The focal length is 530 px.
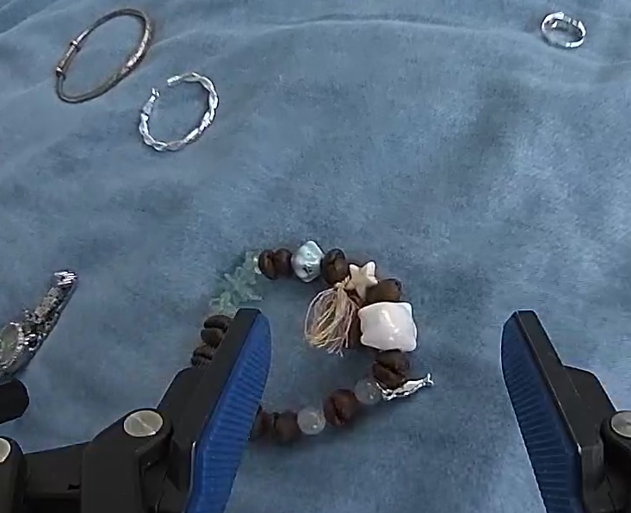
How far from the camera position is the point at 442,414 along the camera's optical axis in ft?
0.429

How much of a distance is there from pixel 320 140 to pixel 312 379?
8.3 cm

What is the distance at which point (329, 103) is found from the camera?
0.624 feet

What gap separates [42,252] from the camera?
0.221 metres

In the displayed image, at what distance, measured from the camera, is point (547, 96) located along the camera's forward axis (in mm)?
161

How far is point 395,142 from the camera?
6.79 inches

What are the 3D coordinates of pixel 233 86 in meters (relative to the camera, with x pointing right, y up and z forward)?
(-0.036, 0.070, 0.215)

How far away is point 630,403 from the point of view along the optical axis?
11.4cm

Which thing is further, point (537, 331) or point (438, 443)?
point (438, 443)

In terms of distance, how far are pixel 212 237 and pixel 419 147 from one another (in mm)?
77

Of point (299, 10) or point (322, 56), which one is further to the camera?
point (299, 10)

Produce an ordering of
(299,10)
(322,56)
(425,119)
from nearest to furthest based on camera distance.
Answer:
1. (425,119)
2. (322,56)
3. (299,10)

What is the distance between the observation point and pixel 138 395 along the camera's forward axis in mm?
170

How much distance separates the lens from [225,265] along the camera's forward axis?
17.7cm

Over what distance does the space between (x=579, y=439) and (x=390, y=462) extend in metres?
0.067

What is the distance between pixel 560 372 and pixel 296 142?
0.420 feet

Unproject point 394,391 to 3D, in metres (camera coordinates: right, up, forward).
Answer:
(0.020, -0.036, 0.136)

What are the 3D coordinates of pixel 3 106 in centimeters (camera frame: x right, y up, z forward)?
(-20.3, 8.6, 28.8)

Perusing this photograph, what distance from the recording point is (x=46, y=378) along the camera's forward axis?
191mm

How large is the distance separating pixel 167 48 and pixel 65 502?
23.2cm

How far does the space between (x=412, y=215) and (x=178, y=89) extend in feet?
0.437

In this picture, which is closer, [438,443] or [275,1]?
[438,443]

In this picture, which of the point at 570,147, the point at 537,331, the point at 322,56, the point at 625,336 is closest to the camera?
the point at 537,331
